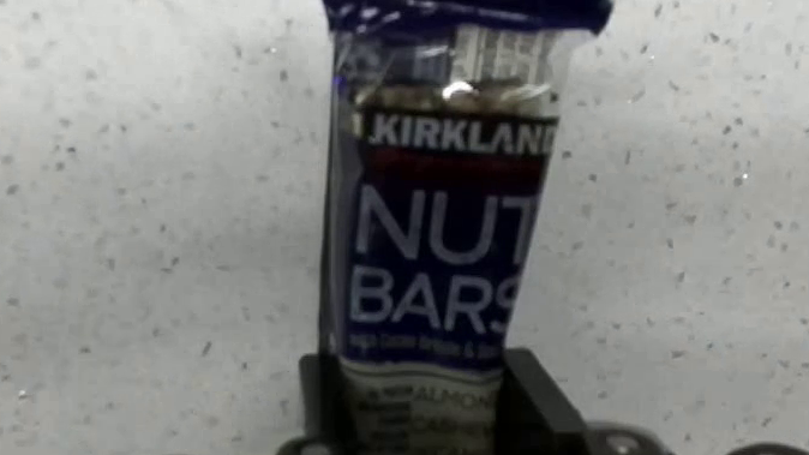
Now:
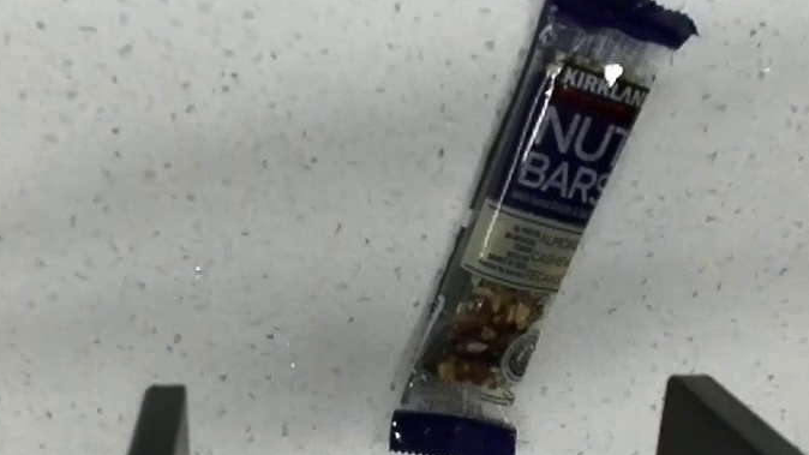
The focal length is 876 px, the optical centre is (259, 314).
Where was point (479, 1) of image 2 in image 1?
hidden
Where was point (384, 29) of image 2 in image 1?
[266, 102]
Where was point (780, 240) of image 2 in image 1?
[763, 384]
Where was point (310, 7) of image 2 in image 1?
[170, 70]
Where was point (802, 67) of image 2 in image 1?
[787, 175]
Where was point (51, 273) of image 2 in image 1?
out of view
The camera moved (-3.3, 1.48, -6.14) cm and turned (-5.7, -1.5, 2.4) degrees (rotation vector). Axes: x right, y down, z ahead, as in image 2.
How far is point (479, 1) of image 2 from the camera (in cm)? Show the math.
Match in image 1: hidden, so can't triangulate
Depth by eye ≈ 26.2 cm
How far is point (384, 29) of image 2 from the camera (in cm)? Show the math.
Match in image 1: (266, 102)
Lens distortion: small
With the camera's turn undone = (266, 102) rotated by (5.7, 1.5, -2.4) degrees = (278, 6)
Disparity in x = 278 - 384 = -106 px
Pixels from centre = 278 - 259 = 19 px
Depth = (focal length · move right - pixels from centre · move ahead) / disparity = (876 · (-3.3) - 19 · (-6.14)) / (-106) = (-2890.8 - (-116.66)) / (-106) = -2774.14 / (-106) = 26.2 cm
